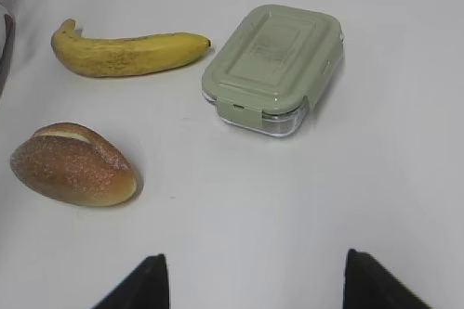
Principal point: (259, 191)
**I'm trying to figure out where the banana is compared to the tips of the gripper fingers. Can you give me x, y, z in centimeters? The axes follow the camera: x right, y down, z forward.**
(-14.3, -17.0, 37.2)

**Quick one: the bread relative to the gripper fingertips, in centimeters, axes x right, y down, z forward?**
(-15.7, -4.9, 25.5)

